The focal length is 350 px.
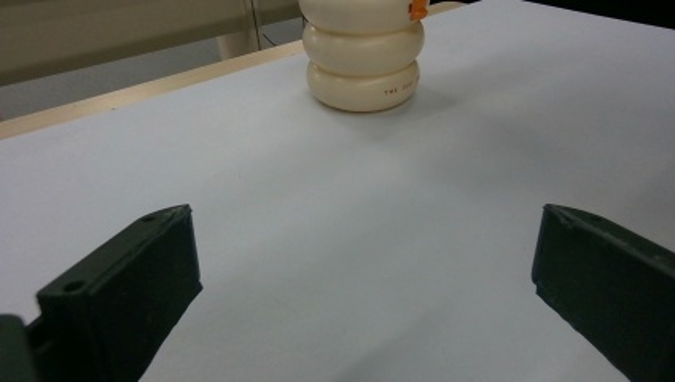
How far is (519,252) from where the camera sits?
0.192 meters

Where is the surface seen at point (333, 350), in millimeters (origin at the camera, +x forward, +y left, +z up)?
(155, 2, -72)

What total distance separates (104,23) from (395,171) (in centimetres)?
161.0

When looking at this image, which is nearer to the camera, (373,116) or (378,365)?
(378,365)

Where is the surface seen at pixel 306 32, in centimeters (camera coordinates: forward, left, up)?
(28.6, 2.6, 13.2)

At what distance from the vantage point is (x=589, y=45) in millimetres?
399

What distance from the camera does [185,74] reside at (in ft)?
1.419

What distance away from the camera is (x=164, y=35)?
1511 mm

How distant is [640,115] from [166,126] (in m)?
0.406

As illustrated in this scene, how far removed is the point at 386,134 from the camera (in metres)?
0.281

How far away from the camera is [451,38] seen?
1.421ft

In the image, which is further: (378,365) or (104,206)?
(104,206)

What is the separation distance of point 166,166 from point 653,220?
32.4 cm

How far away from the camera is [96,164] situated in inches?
10.30

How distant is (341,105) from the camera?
299mm

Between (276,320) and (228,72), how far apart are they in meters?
0.342

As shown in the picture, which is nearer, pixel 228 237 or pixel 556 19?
pixel 228 237
